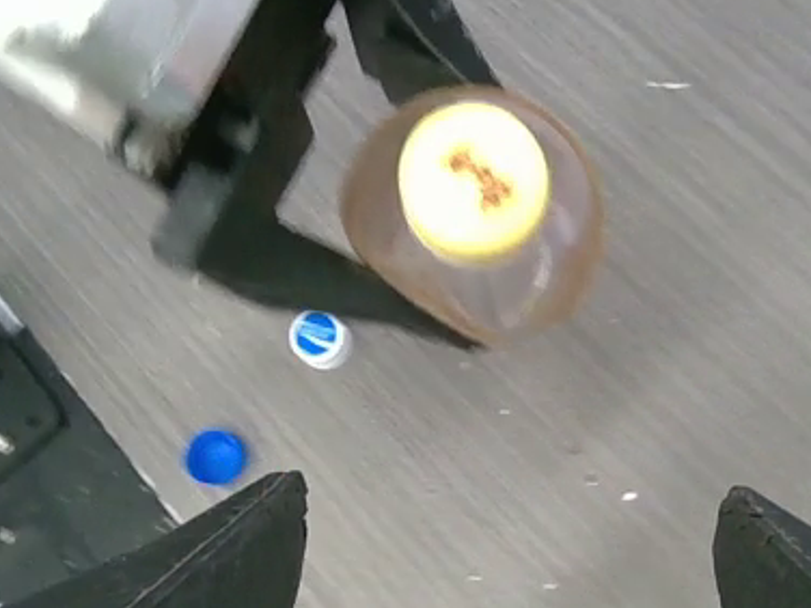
1. If a scanner read this picture from top to bottom, which of the blue cap at (218, 456) or the yellow cap at (471, 164) would get scanned last?
(a) the blue cap
(b) the yellow cap
a
2. Sorting items by how far they are from the camera, closest first, does the yellow cap at (471, 164) come after the blue cap at (218, 456)?
(a) no
(b) yes
a
3. If y coordinates were measured upward from the bottom edge of the photo, which of the blue cap at (218, 456) or the yellow cap at (471, 164) would have the smaller y?
(a) the blue cap
(b) the yellow cap
a
4. If the blue cap at (218, 456) and the yellow cap at (471, 164) are sorted by x with reverse=True, which ends up last, the blue cap at (218, 456) or the yellow cap at (471, 164)?
(a) the blue cap
(b) the yellow cap
a
5. A robot ignoring depth compares the image sizes of the blue cap at (218, 456) and the yellow cap at (471, 164). Would it overestimate or underestimate the true size of the yellow cap at (471, 164) relative to the blue cap at (218, 456)?
(a) underestimate
(b) overestimate
b
6. Which way should a wrist camera swing, left or right, to re-center its view from the yellow cap at (471, 164) to the blue cap at (218, 456)?
(a) right
(b) left
b
